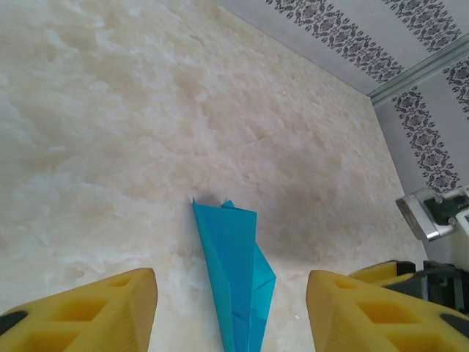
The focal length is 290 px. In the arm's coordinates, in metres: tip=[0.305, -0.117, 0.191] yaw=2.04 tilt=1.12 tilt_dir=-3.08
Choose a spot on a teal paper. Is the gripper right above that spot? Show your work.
Teal paper: pixel (242, 275)
Where the gripper would land: (81, 314)
Gap right in the picture: about 0.116 m
Gap up in the picture: about 0.037 m
Picture right, in the arm's axes = (cos(yaw), sin(yaw)) = (cos(2.04), sin(2.04)) = (-0.452, 0.892)
Picture up, in the arm's axes = (-sin(yaw), cos(yaw)) = (-0.892, -0.452)
Move = gap right * picture right + gap up * picture up = 0.116 * (-0.452, 0.892) + 0.037 * (-0.892, -0.452) = (-0.085, 0.087) m
New position = tip + move = (0.305, -0.117) + (-0.085, 0.087) = (0.220, -0.030) m
Length of the move = sqrt((-0.085)^2 + 0.087^2) = 0.122 m
Lined up (within 0.02 m)? 0.122 >= 0.02, so no
